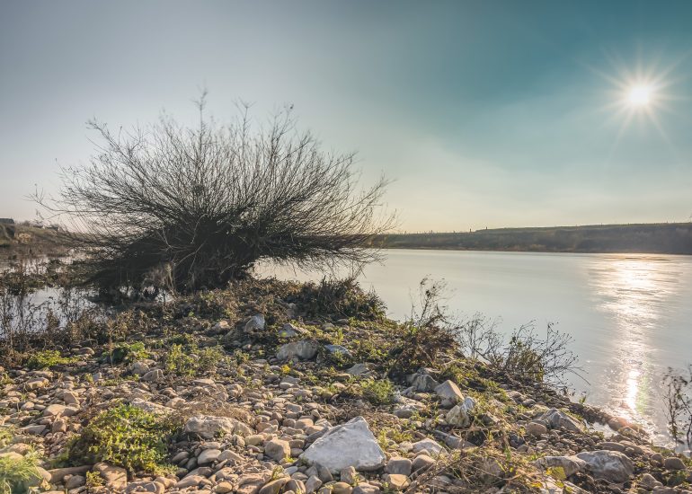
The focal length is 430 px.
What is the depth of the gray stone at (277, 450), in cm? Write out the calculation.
Edge pixels: (263, 450), (291, 450)
Actual size ≈ 18.7 cm
Apparent size = 291 − 263 = 28 px
Distance = focal length × actual size ÷ apparent size = 430 × 18.7 ÷ 28 = 287.2 cm
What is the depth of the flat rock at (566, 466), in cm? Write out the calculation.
Edge pixels: (539, 464), (585, 464)
Actual size ≈ 32.4 cm
Apparent size = 585 − 539 = 46 px
Distance = focal length × actual size ÷ apparent size = 430 × 32.4 ÷ 46 = 302.9 cm
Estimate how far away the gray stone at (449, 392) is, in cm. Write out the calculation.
Edge pixels: (442, 382), (455, 405)
Actual size ≈ 26.0 cm
Apparent size = √((455 − 442)² + (405 − 382)²) = 26 px
Distance = focal length × actual size ÷ apparent size = 430 × 26.0 ÷ 26 = 430.0 cm
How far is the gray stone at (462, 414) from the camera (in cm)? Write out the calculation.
Edge pixels: (467, 396), (456, 427)
Actual size ≈ 28.5 cm
Apparent size = √((467 − 456)² + (427 − 396)²) = 33 px
Distance = focal length × actual size ÷ apparent size = 430 × 28.5 ÷ 33 = 371.4 cm
